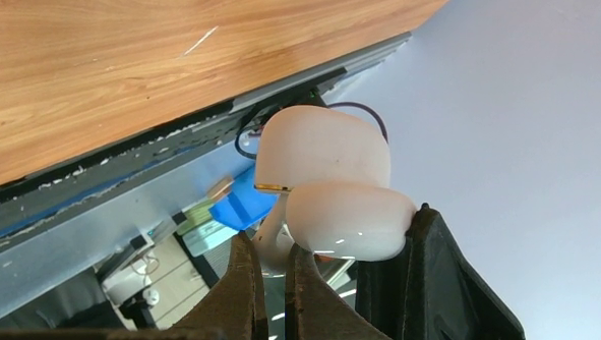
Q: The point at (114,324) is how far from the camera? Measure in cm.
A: 92.9 centimeters
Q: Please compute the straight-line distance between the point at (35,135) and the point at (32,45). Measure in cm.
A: 8.6 centimeters
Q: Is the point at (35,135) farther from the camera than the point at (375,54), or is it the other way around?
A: the point at (375,54)
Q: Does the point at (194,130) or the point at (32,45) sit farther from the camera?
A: the point at (194,130)
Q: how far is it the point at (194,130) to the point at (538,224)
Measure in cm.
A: 64.1 centimeters
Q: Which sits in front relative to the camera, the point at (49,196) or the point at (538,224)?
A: the point at (49,196)
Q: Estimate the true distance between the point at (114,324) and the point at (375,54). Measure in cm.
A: 77.2 centimeters
